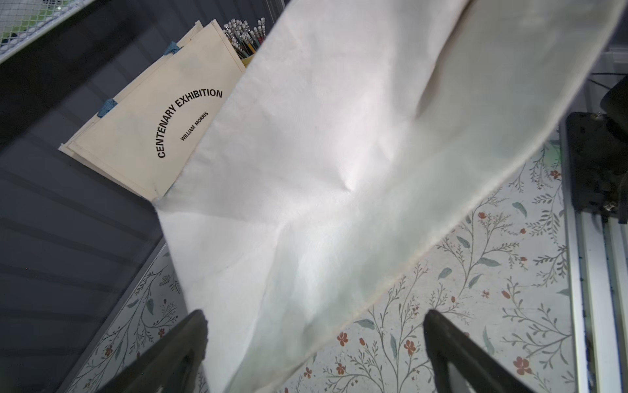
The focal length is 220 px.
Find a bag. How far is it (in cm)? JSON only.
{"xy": [136, 145], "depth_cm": 40.0}
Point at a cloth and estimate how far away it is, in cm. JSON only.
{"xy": [334, 171], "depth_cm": 15.2}
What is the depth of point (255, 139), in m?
0.141
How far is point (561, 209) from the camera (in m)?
0.353
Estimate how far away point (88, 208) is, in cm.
40.0
